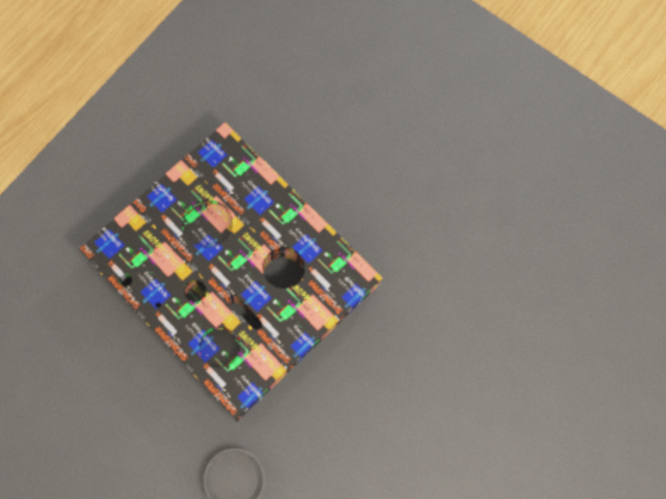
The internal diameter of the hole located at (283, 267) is 0.039 meters.
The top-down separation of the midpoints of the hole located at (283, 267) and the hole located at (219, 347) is 0.093 meters.
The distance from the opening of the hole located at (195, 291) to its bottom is 0.023 meters.
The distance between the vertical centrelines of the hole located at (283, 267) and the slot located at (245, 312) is 0.054 meters.
